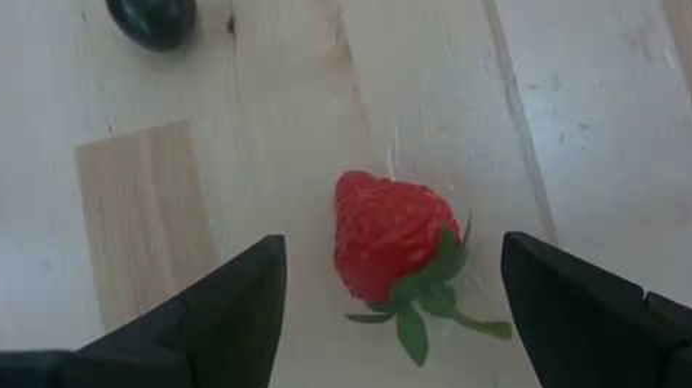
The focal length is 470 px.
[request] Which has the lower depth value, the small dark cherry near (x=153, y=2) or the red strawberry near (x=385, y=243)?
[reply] the red strawberry
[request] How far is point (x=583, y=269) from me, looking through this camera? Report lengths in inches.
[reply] 3in
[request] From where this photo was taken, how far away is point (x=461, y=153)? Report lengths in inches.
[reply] 5in
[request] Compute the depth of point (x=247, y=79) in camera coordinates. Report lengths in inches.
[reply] 6in
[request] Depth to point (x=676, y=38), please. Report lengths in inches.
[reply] 5in
